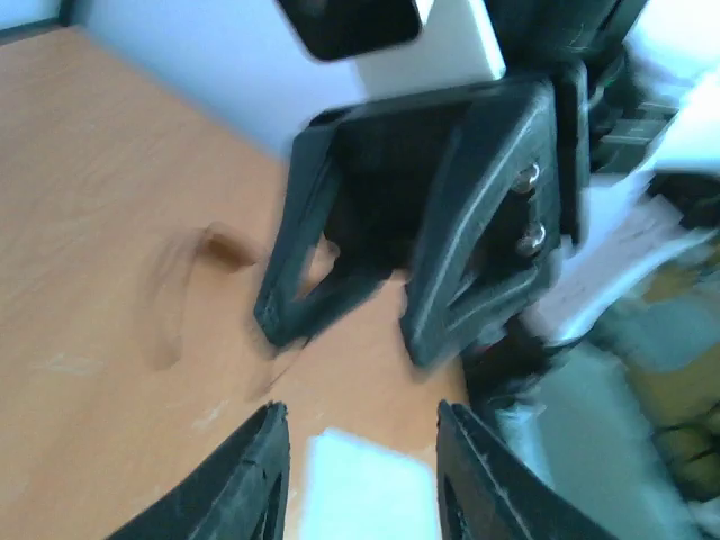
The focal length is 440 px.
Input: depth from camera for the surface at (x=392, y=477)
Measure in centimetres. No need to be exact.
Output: 44 centimetres.
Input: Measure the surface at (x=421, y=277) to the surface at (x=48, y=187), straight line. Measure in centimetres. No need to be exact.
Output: 45 centimetres.
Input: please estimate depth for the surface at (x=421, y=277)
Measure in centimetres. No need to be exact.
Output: 9 centimetres.
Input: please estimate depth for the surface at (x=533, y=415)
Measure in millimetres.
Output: 688 millimetres.
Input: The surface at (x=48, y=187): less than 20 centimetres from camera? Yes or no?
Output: No.
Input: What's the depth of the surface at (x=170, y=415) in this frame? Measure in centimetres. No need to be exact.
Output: 34 centimetres.
